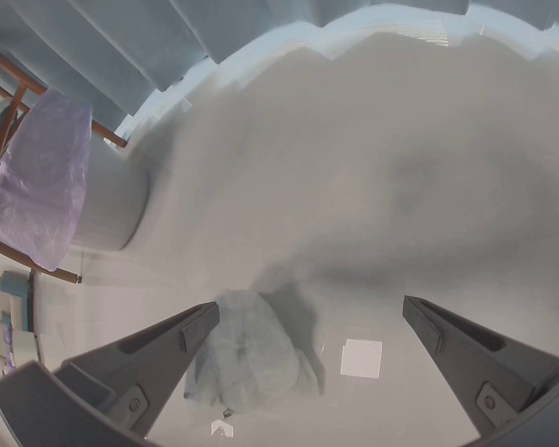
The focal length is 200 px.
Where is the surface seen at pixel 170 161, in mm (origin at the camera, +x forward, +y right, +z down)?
(329, -195, -104)

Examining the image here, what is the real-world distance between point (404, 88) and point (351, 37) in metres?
0.159

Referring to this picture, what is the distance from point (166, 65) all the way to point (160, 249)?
0.427 meters

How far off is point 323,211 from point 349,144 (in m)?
0.074

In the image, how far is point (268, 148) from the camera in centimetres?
22.7

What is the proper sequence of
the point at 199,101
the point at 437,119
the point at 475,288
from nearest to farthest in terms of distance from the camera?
the point at 475,288
the point at 437,119
the point at 199,101

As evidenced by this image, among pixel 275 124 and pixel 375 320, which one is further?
pixel 275 124

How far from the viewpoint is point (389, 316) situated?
0.127m

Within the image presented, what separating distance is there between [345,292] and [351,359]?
5.3cm

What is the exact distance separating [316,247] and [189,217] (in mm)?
174

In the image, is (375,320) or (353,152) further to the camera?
(353,152)

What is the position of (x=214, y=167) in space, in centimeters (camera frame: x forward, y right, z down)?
(26.2, -8.9, -7.4)

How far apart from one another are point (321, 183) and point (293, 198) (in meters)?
0.030

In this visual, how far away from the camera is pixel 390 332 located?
0.404ft

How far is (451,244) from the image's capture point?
11.9 centimetres

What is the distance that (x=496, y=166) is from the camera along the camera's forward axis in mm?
110

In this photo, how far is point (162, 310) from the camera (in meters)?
0.233

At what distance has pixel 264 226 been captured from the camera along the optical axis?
0.650 feet

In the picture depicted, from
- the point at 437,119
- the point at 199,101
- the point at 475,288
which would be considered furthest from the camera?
the point at 199,101

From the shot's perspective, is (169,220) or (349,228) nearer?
(349,228)

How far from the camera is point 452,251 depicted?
4.59 inches

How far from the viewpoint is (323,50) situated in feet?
0.801

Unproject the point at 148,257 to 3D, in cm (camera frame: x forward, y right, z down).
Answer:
(27.7, -19.6, 5.2)
